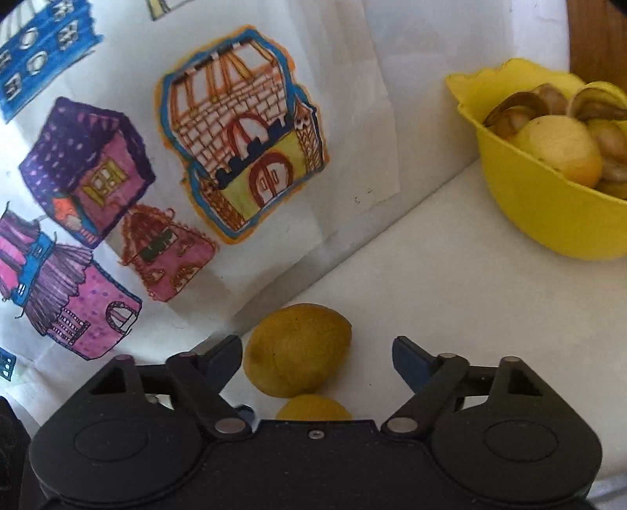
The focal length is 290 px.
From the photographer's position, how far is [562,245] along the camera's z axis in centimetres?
14.7

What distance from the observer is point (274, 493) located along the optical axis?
0.125 feet

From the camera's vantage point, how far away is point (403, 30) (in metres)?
0.136

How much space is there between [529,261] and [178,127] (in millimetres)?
235

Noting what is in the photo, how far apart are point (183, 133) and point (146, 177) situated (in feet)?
0.087

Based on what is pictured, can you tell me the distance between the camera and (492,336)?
0.157m

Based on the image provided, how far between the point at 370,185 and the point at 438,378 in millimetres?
150

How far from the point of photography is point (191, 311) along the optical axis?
0.546 ft

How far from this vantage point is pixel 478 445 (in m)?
0.045

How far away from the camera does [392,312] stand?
0.191 metres

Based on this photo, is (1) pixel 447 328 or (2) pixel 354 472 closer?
(2) pixel 354 472

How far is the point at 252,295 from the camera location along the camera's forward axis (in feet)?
0.625

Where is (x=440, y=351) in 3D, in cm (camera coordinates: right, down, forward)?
(7.6, 5.0, 16.5)

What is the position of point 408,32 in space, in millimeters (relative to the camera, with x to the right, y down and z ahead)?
(61, -158, 139)

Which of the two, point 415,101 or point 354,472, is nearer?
point 354,472

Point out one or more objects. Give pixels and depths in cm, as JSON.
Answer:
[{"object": "yellow bowl", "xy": [549, 220], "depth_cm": 14.0}]

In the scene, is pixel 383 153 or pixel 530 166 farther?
pixel 383 153

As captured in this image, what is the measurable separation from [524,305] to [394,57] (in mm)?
183
